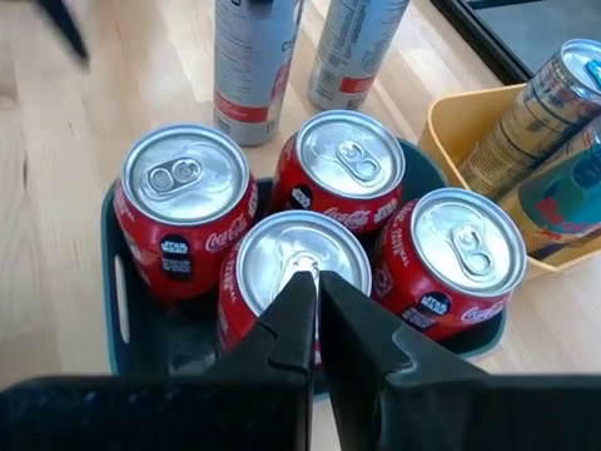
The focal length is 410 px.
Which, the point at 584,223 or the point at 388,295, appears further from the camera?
the point at 584,223

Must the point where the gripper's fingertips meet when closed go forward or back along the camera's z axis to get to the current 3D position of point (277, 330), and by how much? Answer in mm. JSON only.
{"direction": "back", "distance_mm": 39}

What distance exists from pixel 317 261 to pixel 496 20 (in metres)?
2.59

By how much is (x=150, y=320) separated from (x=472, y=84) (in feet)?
1.35

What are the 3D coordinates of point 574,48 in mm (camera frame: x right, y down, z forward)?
(174, -113, 264)

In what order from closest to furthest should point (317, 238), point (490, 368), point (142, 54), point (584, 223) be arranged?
point (317, 238) < point (584, 223) < point (490, 368) < point (142, 54)

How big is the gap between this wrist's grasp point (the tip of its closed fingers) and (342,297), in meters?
0.02

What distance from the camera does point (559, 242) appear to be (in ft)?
0.92

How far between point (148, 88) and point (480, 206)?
0.30 metres

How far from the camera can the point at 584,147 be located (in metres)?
0.24

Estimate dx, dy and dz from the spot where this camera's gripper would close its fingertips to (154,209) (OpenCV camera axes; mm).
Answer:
(-65, -25, 55)

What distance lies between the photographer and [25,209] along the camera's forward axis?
28.2cm

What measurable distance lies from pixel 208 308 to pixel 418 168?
161mm

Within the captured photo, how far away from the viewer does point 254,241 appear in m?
0.17

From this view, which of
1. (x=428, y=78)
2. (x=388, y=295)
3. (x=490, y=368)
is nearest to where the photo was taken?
(x=388, y=295)

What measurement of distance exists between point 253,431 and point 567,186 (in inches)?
10.90

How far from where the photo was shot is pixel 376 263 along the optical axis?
20.1 cm

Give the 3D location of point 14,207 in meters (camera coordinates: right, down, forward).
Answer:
(-0.207, -0.013, 0.280)

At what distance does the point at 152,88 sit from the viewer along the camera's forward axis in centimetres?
36.2

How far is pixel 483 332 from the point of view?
21.3 centimetres

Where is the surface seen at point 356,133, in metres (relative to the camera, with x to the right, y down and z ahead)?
(0.028, -0.046, 0.205)

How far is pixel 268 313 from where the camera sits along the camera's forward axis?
0.08m

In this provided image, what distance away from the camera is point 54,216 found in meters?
0.28

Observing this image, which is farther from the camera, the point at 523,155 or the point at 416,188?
the point at 523,155

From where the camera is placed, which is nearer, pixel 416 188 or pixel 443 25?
pixel 416 188

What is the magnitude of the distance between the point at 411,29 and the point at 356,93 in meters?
0.19

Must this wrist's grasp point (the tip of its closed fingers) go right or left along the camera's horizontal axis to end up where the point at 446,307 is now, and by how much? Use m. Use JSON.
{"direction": "right", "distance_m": 0.058}
